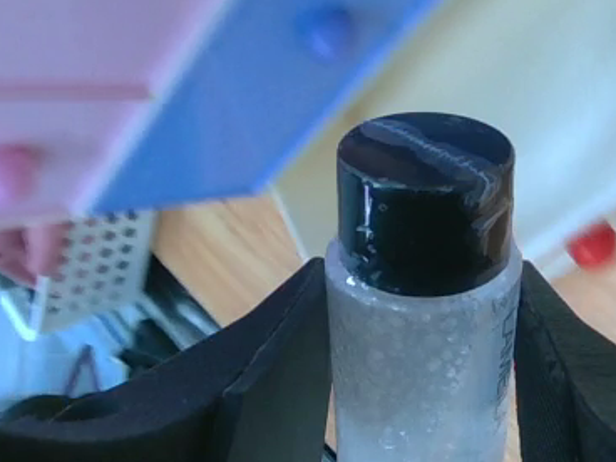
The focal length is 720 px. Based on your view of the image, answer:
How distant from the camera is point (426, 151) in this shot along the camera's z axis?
11.5 centimetres

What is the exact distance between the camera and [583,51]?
0.927 ft

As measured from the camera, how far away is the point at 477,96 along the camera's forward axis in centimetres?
32.7

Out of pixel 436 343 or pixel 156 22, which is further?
pixel 156 22

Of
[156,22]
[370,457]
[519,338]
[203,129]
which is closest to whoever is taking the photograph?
[519,338]

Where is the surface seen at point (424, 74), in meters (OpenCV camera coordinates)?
(0.058, -0.078, 0.351)

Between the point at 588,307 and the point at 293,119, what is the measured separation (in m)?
0.150

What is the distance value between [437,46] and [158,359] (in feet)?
1.165

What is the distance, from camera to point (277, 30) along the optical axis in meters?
0.229

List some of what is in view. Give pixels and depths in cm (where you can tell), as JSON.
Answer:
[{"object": "red knob", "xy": [593, 243], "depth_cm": 25.2}, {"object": "black cap", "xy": [426, 193], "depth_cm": 10.6}, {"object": "clear bottle", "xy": [426, 369]}]

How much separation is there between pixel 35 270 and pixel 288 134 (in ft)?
0.954

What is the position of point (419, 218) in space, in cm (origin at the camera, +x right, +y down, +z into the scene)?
(1.7, -0.2, 10.8)

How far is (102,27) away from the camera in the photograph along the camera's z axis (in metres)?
0.199

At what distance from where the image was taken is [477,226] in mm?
109

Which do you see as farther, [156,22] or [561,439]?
[156,22]

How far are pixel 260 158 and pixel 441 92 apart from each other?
0.099 metres

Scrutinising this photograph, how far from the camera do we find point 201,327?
0.567 m

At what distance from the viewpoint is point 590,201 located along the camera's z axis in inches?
11.49
